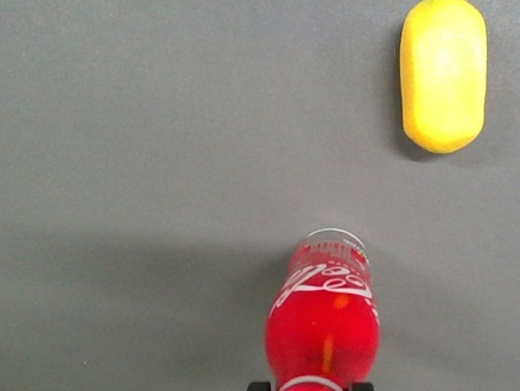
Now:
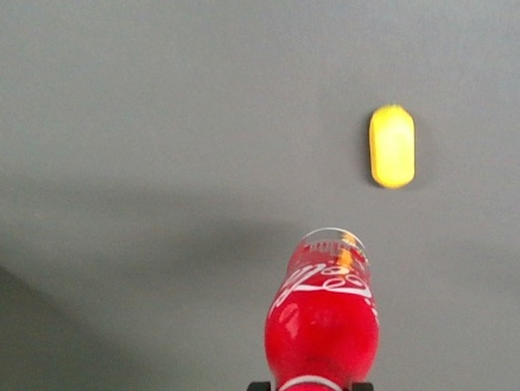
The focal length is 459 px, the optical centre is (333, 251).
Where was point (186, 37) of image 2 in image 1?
out of view
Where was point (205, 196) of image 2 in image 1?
[118, 170]
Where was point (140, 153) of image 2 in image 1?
[8, 93]
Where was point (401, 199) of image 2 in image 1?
[455, 180]
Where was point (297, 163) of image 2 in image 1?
[273, 112]
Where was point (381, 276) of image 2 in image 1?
[417, 316]
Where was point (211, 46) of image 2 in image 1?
out of view
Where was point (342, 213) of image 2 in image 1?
[351, 203]
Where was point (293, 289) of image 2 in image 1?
moved
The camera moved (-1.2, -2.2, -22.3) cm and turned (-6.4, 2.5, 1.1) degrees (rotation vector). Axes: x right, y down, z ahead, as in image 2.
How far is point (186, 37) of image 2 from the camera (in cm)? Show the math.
Match in image 1: out of view, so can't triangulate
Depth ~ 44.3 cm
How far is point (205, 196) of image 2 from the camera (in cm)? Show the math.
Match in image 1: (118, 170)
Lens distortion: small
Corrected for the turn = (118, 170) rotated by (6.4, -2.5, -1.1) degrees = (85, 118)
Parallax in x = 85 - 205 = -120 px
Pixels from centre = 85 - 333 = -248 px
Depth = (focal length * move right - pixels from centre * move ahead) / parallax = (459 * (-1.2) - (-248) * (-22.3)) / (-120) = (-550.8 - 5530.4) / (-120) = -6081.2 / (-120) = 50.7 cm
